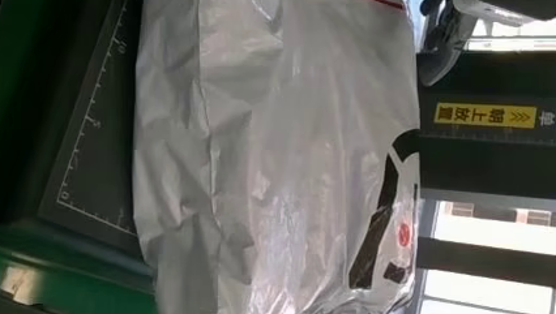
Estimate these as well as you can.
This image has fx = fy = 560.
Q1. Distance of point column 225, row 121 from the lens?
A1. It's 34 centimetres away.

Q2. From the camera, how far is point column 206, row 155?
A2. Point column 206, row 155 sits about 33 centimetres away.

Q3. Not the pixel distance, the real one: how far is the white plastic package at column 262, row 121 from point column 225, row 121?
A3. Close to 3 centimetres.

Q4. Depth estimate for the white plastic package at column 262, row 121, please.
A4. Close to 35 centimetres.

